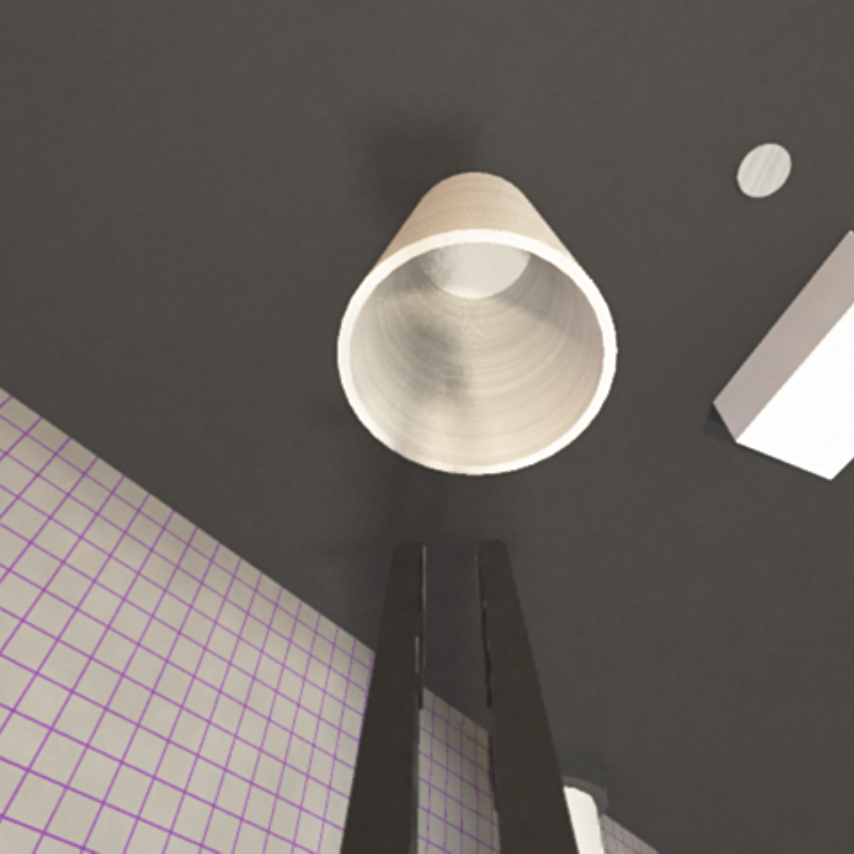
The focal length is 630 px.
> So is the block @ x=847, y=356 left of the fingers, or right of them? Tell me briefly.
In this image, the block @ x=847, y=356 sits on the gripper's right.
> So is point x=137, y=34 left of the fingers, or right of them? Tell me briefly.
In this image, point x=137, y=34 sits on the gripper's left.
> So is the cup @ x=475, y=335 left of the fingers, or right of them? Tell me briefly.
In this image, the cup @ x=475, y=335 sits on the gripper's right.
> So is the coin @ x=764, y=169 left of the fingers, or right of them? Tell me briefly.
In this image, the coin @ x=764, y=169 sits on the gripper's right.
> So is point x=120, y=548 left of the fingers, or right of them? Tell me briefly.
In this image, point x=120, y=548 sits on the gripper's left.
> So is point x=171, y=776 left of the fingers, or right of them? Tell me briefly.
In this image, point x=171, y=776 sits on the gripper's left.
